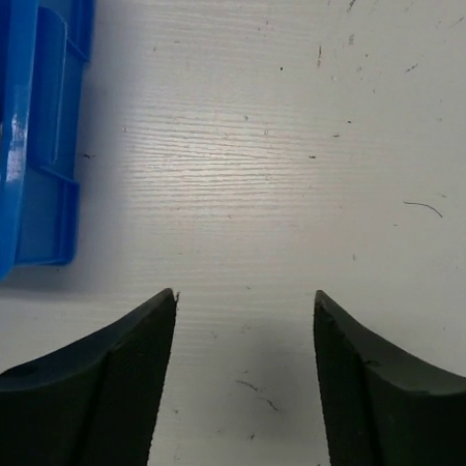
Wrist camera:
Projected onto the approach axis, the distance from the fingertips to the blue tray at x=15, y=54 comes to 10.8 cm.
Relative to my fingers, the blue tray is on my left.
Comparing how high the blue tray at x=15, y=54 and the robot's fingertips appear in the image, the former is higher.
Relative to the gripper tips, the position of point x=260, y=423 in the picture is lower.
